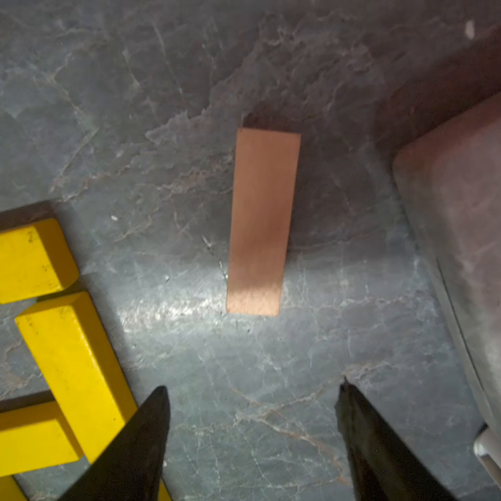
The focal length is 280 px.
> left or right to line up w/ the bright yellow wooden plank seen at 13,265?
Left, that's it.
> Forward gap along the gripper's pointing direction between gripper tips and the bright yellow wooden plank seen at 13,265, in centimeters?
That'd be 4.5 centimeters.
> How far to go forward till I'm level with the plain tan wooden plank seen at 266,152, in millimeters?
Close to 53 millimeters.
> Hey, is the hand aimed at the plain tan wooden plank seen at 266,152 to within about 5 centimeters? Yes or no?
No.
